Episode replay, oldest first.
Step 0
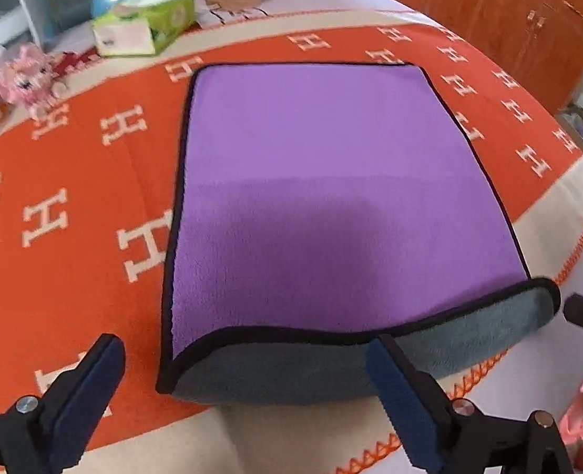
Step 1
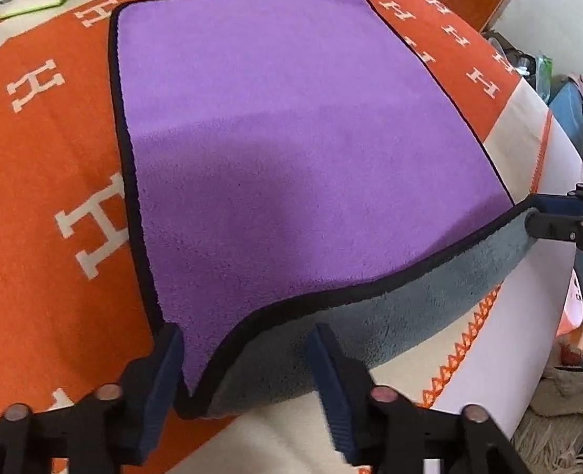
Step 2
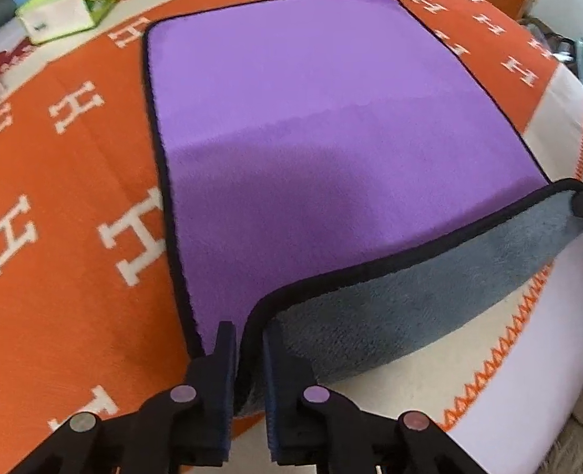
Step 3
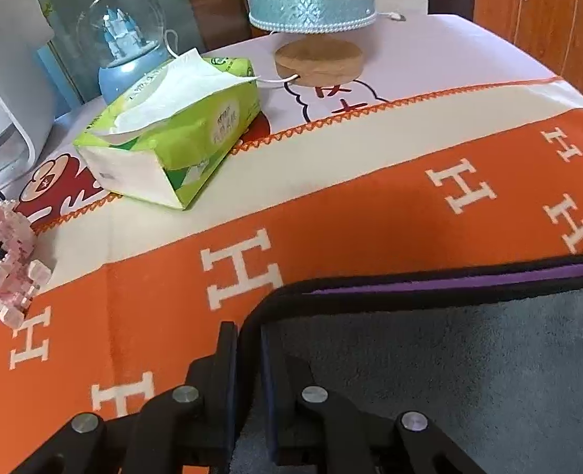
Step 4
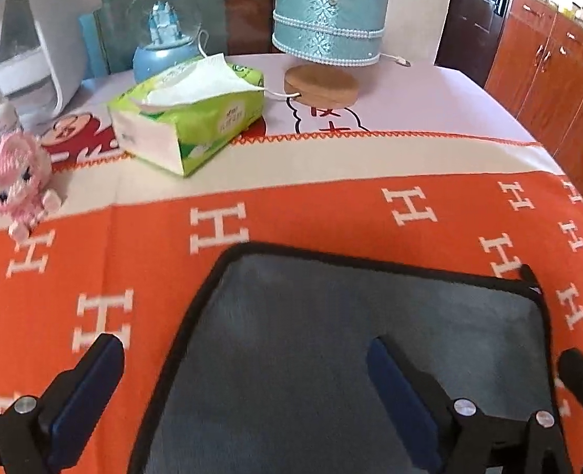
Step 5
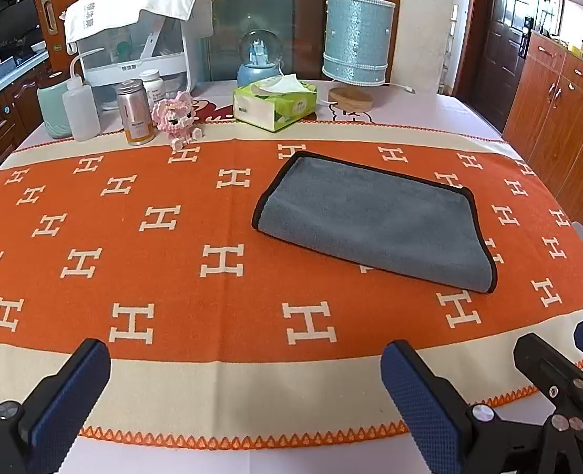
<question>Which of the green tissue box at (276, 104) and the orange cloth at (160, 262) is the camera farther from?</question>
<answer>My answer is the green tissue box.</answer>
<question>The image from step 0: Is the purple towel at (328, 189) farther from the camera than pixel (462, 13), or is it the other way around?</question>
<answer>Pixel (462, 13), it's more distant.</answer>
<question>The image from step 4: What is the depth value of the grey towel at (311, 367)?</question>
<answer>I'd estimate 18.1 cm.</answer>
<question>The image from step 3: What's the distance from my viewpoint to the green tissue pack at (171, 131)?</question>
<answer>18.8 cm or so.</answer>
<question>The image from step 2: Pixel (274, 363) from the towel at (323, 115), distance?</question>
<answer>Straight line: 16.8 cm.</answer>
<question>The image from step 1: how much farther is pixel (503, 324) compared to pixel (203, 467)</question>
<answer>Close to 7.9 cm.</answer>
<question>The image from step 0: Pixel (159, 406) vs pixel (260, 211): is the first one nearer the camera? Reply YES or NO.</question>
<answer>YES</answer>
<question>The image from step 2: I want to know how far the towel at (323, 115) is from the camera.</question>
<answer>Roughly 20.7 cm.</answer>
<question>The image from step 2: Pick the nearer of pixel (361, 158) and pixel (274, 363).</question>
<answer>Pixel (274, 363) is nearer.</answer>
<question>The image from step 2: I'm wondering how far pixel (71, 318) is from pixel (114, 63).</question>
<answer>They're about 22.6 cm apart.</answer>
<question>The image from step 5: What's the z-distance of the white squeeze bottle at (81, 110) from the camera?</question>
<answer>48.5 cm or so.</answer>
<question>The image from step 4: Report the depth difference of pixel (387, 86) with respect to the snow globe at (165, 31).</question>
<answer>I'd say 12.7 cm.</answer>
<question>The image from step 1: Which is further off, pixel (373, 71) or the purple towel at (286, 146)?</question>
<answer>Pixel (373, 71) is further away.</answer>
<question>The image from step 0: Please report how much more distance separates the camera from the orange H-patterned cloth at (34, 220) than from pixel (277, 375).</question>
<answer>The orange H-patterned cloth at (34, 220) is 5.4 cm farther back.</answer>
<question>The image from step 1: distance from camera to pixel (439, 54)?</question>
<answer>Pixel (439, 54) sits about 32.1 cm away.</answer>
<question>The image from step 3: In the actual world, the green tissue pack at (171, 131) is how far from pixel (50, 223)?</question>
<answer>My estimate is 16.6 cm.</answer>
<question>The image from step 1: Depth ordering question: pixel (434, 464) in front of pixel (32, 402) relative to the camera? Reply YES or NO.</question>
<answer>NO</answer>
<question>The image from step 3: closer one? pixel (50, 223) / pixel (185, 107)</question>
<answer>Pixel (185, 107) is closer to the camera.</answer>
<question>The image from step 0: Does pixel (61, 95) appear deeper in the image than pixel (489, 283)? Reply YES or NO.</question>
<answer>YES</answer>
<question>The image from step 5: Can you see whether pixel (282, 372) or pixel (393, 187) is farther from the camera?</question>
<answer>Pixel (393, 187), I'd say.</answer>
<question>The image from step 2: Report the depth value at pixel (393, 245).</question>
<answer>I'd say 17.4 cm.</answer>
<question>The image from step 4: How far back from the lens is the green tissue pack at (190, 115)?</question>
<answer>Roughly 24.3 cm.</answer>
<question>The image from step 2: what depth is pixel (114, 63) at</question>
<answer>Roughly 23.1 cm from the viewpoint.</answer>
